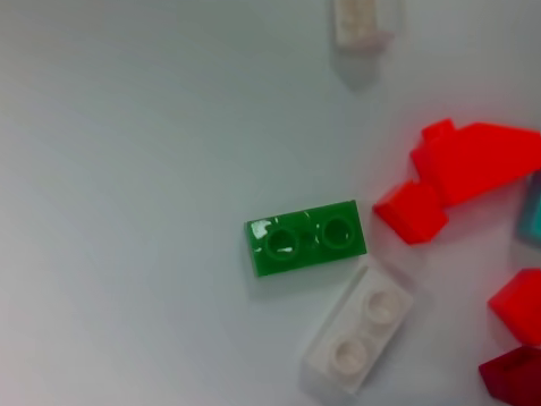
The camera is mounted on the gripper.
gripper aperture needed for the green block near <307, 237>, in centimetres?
1.5 centimetres

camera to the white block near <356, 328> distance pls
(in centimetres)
18.5 centimetres

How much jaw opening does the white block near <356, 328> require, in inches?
0.6 inches

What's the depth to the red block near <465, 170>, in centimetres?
19.0 centimetres

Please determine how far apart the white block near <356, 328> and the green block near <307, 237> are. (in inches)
1.1 inches

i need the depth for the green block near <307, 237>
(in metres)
0.189 metres

